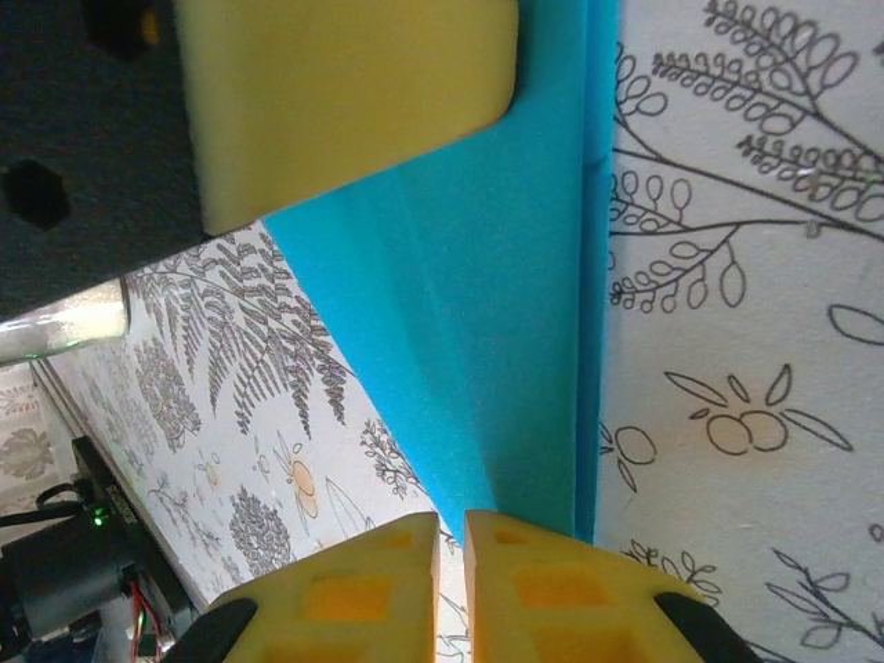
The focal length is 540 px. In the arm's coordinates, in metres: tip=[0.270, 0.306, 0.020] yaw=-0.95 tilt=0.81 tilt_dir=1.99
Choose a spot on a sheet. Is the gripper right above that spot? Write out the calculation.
Sheet: at (484, 305)
Where the gripper would land: (480, 518)
Error right in the picture ≈ 0.002 m
Error up in the picture ≈ 0.040 m
Picture right, in the arm's axes = (cos(yaw), sin(yaw)) = (cos(-0.95), sin(-0.95)) = (0.582, -0.813)
Picture up, in the arm's axes = (-sin(yaw), cos(yaw)) = (0.813, 0.582)
Move = error right * picture right + error up * picture up = 0.002 * (0.582, -0.813) + 0.040 * (0.813, 0.582) = (0.034, 0.022) m
Target = tip + move = (0.270, 0.306) + (0.034, 0.022) = (0.304, 0.328) m
Length of the move = sqrt(0.034^2 + 0.022^2) = 0.040 m
Lined up (within 0.02 m)? 0.040 >= 0.02, so no
